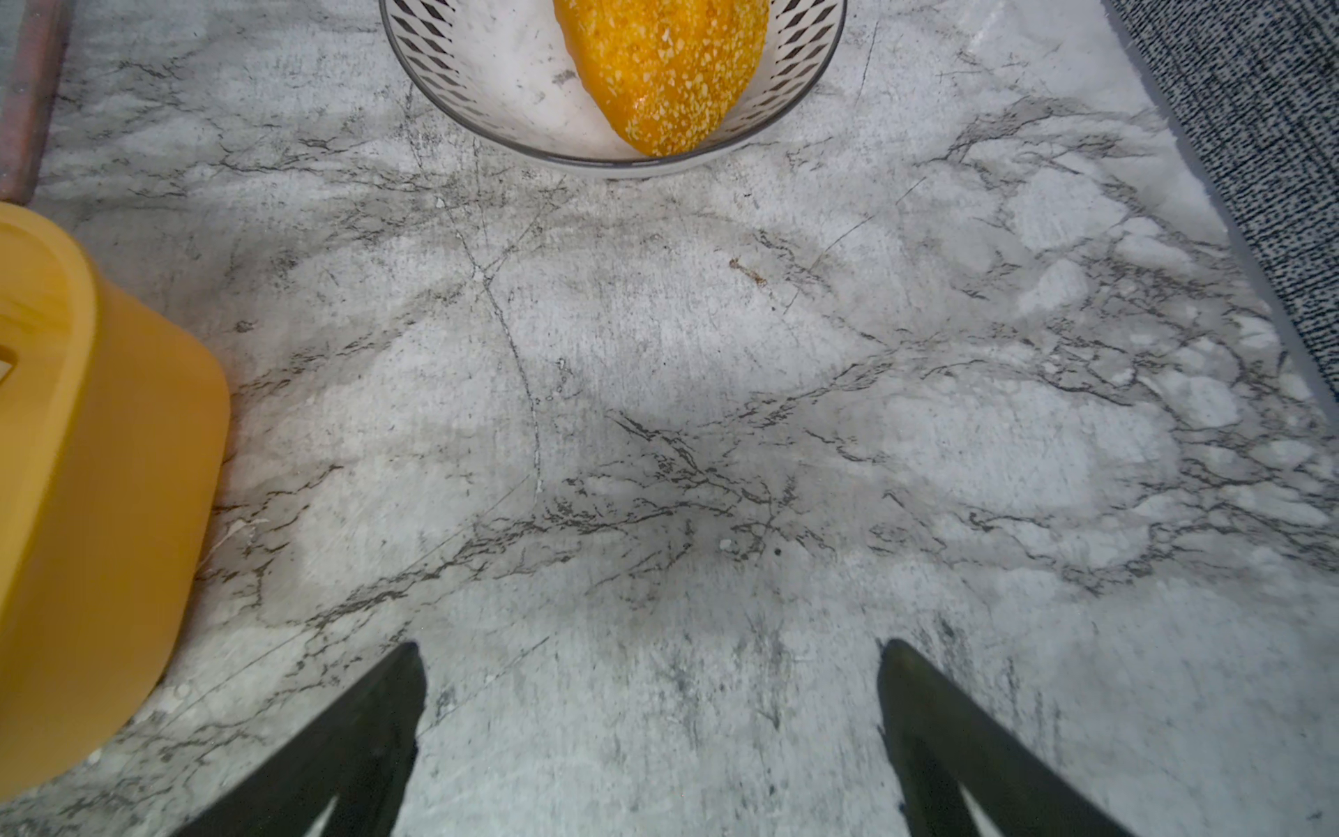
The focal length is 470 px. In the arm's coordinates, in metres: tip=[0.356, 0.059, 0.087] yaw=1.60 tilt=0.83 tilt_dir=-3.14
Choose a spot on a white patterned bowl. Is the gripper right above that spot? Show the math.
White patterned bowl: pixel (481, 54)
Where the gripper would land: (649, 642)
Offset right in the image ≈ -0.086 m
Offset up in the image ≈ 0.252 m
Image right, in the arm's axes = (cos(yaw), sin(yaw)) = (cos(1.60), sin(1.60)) = (-0.029, 1.000)
Image up, in the arm's axes = (-sin(yaw), cos(yaw)) = (-1.000, -0.029)
Move = offset right × image right + offset up × image up = -0.086 × (-0.029, 1.000) + 0.252 × (-1.000, -0.029) = (-0.250, -0.093) m
New position = tip + move = (0.356, 0.059) + (-0.250, -0.093) = (0.106, -0.034) m
Length of the move = √((-0.250)² + (-0.093)²) = 0.267 m
Lined up (within 0.02 m)? 0.267 ≥ 0.02, so no
